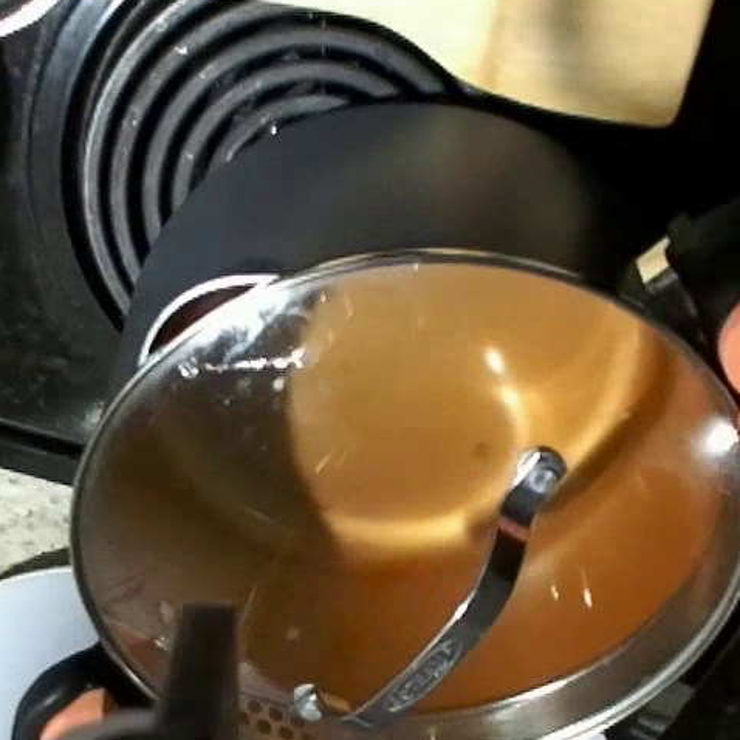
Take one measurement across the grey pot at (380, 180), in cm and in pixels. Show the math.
Actual size ≈ 15.5 cm
Opposite edges: (142, 270), (580, 165)
Apparent size = √((580 - 142)² + (270 - 165)²) = 450 px
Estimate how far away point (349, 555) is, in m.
0.49
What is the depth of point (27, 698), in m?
0.51
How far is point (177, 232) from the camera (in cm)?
37.8
